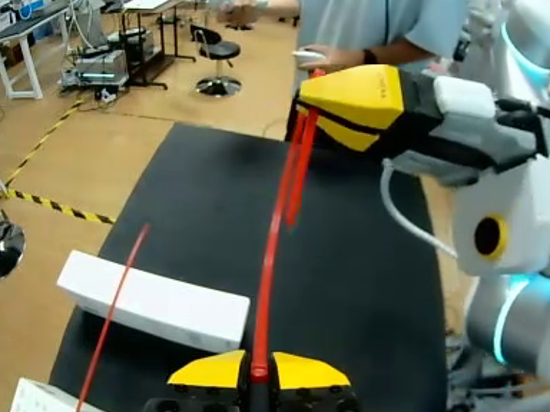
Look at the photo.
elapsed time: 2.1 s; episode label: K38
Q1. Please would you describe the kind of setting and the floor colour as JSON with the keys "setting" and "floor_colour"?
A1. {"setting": "indoor lab or workshop", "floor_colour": "tan"}

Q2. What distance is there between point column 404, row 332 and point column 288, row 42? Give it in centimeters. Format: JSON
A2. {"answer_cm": 362.0}

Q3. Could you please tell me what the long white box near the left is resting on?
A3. The black tabletop.

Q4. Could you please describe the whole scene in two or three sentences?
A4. A gripper with yellow fingertips at the bottom of the view holds a red strap-like item, which stretches up to another yellow and black gripper on a robot arm. Below them is a black surface with a long white box on it and another red strip to the left. A person in a light blue top stands at the far side, with stools and equipment on the floor behind.

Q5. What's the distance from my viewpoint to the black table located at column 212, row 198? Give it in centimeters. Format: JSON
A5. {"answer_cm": 62.2}

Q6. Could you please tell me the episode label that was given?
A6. The episode label is K38.

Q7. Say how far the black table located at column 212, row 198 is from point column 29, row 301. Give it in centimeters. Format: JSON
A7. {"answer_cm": 125.5}

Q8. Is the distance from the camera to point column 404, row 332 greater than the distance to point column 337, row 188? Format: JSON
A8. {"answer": false}

